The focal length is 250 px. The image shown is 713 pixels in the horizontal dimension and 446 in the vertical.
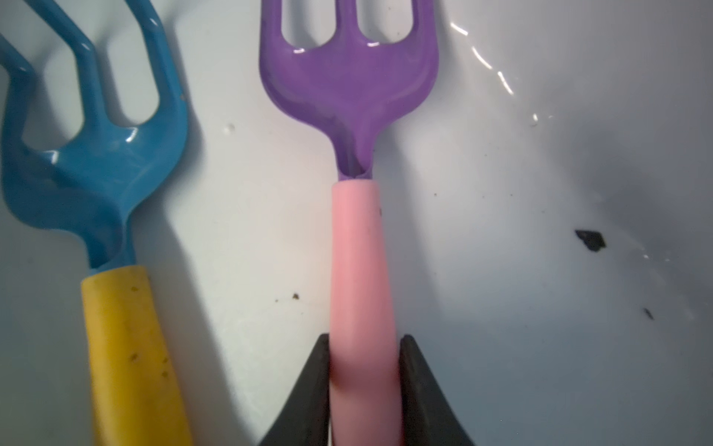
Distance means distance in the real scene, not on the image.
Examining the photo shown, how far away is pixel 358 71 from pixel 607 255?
0.121 metres

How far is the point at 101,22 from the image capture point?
110 millimetres

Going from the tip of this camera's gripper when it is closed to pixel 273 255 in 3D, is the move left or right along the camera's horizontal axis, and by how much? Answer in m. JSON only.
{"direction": "left", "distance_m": 0.034}

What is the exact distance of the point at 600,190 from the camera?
9.9cm

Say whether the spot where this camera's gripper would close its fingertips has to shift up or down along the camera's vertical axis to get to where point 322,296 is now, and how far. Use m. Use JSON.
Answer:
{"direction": "up", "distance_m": 0.020}

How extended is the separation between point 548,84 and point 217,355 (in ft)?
0.542

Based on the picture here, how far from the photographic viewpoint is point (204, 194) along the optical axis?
4.11 inches

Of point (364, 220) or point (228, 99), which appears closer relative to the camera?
point (364, 220)

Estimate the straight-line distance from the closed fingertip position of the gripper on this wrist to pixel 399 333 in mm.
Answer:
19

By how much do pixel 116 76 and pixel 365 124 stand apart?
0.364ft

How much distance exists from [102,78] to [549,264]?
7.97 inches

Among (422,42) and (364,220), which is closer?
(364,220)

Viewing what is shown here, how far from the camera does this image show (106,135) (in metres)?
0.098

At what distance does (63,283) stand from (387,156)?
136 millimetres

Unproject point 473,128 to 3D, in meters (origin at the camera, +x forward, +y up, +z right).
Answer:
(0.106, 0.034, 0.050)

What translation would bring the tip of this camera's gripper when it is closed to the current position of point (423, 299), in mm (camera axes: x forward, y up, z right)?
(5, 19, 27)

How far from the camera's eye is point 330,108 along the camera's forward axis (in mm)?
97

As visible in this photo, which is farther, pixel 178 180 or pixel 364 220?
pixel 178 180

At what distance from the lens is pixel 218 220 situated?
0.103 meters

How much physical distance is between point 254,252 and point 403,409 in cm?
7.3

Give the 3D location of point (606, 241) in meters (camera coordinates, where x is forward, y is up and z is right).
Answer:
(0.100, -0.010, 0.101)

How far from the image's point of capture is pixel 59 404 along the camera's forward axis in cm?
8.7

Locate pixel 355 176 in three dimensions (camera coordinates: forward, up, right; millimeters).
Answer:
(95, 14, 0)

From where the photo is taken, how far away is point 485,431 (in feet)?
0.310

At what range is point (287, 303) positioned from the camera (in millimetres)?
100
